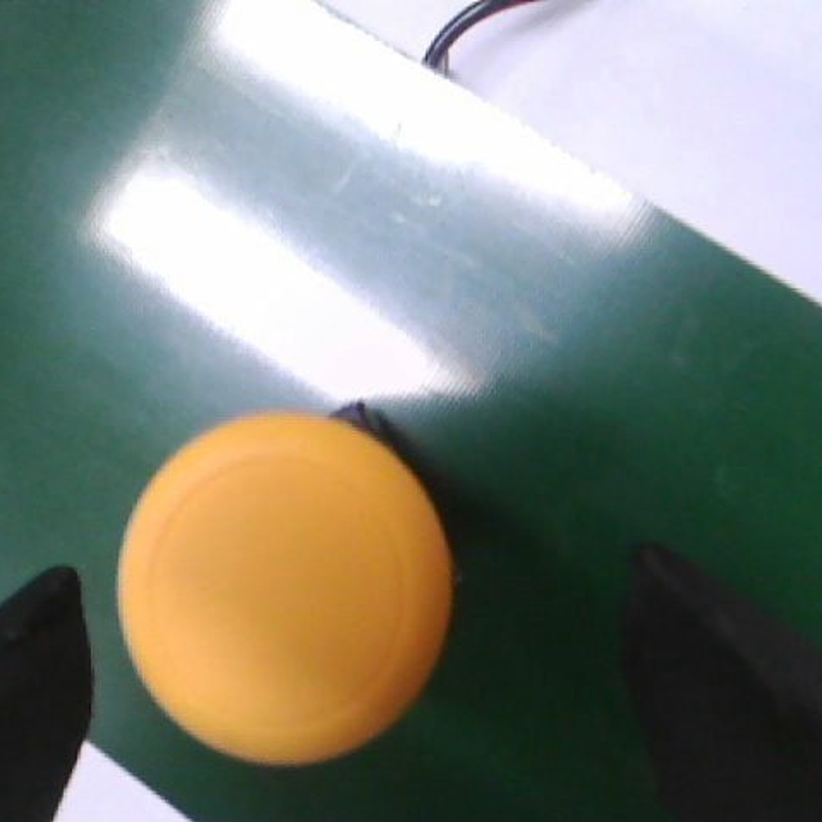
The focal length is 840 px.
Q1. From this photo, how wide is the yellow button? (in inches) Tell me briefly.
A1. The real-world width of the yellow button is close to 1.6 inches.

